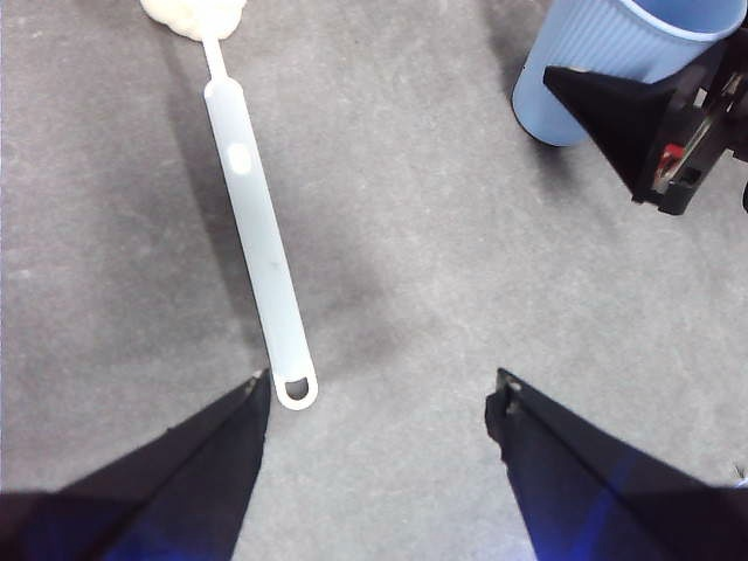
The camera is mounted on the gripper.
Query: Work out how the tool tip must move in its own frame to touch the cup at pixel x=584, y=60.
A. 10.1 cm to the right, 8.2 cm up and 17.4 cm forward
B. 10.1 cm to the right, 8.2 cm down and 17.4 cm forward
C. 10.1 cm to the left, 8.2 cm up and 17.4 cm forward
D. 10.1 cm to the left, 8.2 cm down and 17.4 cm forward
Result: A.
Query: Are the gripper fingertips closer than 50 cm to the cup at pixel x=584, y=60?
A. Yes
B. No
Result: A.
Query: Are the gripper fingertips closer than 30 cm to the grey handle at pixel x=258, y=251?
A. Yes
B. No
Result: A.
